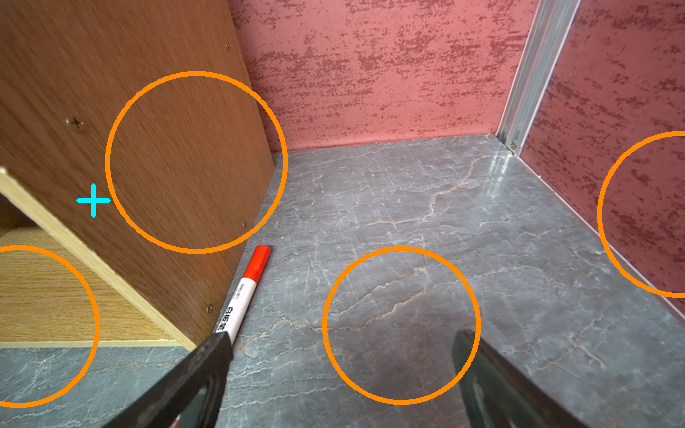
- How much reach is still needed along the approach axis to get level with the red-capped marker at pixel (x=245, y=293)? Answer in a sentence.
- Only counting the approach direction, the red-capped marker at pixel (x=245, y=293) is forward of the fingertip plane by 98 mm.
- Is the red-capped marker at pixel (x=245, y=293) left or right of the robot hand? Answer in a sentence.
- Relative to the end effector, the red-capped marker at pixel (x=245, y=293) falls on the left.
